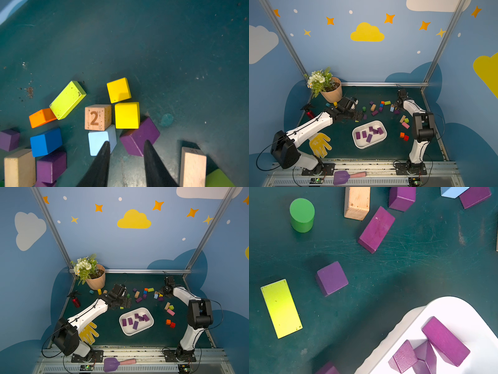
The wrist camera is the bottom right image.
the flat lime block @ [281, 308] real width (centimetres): 2.9
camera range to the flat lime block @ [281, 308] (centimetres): 22.5
